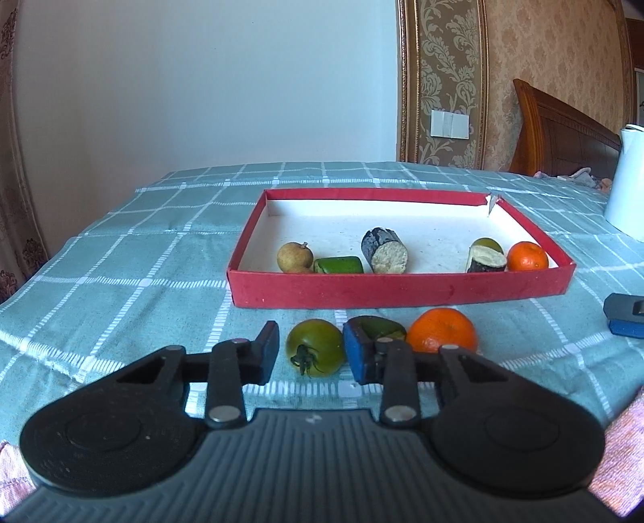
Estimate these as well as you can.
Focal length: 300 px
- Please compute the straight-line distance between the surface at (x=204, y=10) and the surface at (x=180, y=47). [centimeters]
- about 13.4 centimeters
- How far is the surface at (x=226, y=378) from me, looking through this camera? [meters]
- about 0.075 meters
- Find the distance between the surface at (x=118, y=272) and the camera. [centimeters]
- about 27.0 centimeters
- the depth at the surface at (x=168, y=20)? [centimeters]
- about 58.9 centimeters
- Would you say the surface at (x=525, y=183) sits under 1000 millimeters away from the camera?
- yes
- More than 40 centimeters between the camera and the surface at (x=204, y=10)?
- yes
